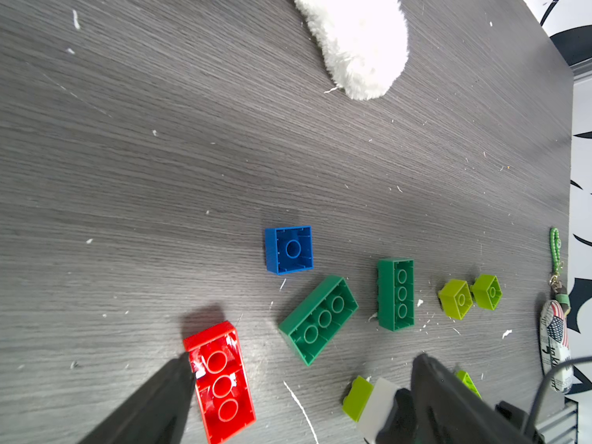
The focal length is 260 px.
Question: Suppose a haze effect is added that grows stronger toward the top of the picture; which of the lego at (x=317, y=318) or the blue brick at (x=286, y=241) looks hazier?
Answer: The blue brick

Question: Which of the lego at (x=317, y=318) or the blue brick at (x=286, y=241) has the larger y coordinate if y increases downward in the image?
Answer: The lego

